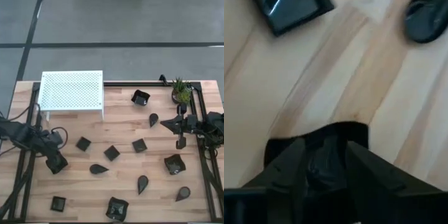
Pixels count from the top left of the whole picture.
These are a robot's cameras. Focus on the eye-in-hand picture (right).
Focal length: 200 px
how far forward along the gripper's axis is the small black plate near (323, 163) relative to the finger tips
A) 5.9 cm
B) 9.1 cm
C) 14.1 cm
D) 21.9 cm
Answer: A
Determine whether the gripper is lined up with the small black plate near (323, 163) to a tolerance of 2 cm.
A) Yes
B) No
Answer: B
